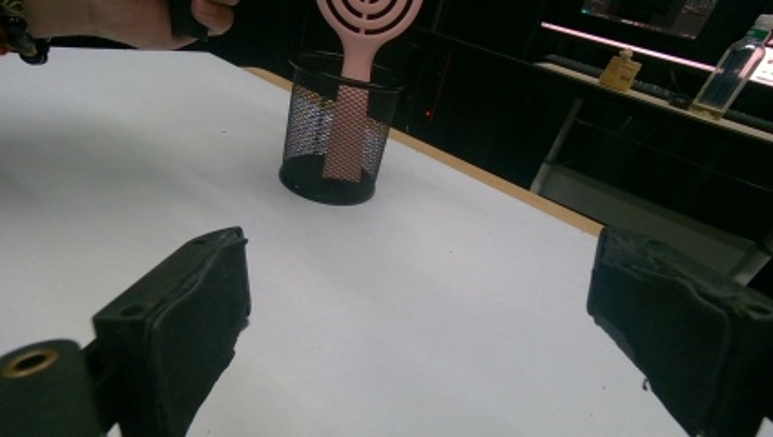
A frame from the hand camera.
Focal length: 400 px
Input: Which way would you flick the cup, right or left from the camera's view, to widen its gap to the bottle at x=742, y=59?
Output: Left
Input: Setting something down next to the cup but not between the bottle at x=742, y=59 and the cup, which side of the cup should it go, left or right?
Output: Left
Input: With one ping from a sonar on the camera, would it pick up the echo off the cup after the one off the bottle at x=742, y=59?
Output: No
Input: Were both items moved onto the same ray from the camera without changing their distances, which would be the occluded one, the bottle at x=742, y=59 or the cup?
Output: The bottle
